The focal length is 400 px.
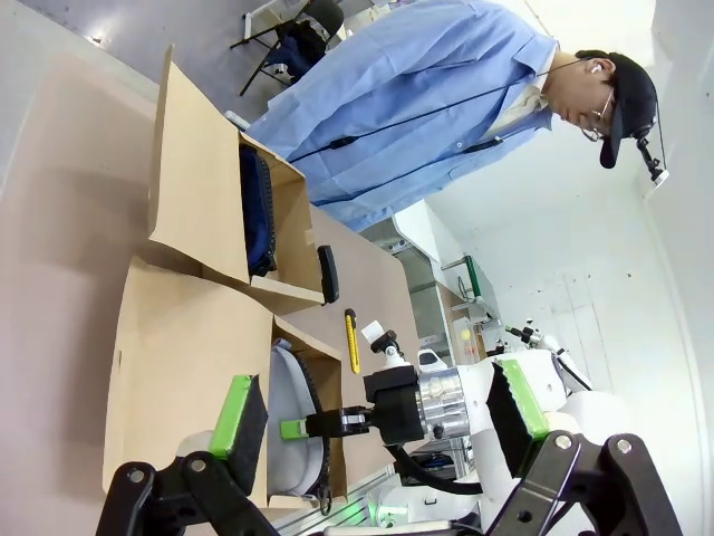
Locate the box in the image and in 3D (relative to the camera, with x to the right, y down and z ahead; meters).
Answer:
(179, 334), at (-0.178, 0.060, 0.376)

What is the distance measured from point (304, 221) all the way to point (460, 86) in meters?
0.372

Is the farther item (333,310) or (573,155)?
(573,155)

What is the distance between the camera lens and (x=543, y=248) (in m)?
3.239

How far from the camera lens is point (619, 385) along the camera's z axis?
260.6cm

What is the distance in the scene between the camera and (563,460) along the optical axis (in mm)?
79

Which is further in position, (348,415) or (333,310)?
(333,310)

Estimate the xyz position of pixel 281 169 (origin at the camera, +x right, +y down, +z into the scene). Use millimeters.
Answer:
(-129, -180, 673)

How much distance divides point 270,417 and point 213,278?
196 millimetres

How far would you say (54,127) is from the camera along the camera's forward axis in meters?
0.353

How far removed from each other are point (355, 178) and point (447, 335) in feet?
4.400

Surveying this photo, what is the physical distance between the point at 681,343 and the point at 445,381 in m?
3.159

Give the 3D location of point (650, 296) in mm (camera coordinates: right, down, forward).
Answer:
(2376, 182, 2664)

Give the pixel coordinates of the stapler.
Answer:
(327, 274)

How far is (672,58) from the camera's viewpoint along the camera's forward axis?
78.45 inches

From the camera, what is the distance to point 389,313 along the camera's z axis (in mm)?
1127

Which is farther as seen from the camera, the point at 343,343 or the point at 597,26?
the point at 597,26

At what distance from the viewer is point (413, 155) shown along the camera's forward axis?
2.621 ft

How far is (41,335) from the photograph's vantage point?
300 millimetres
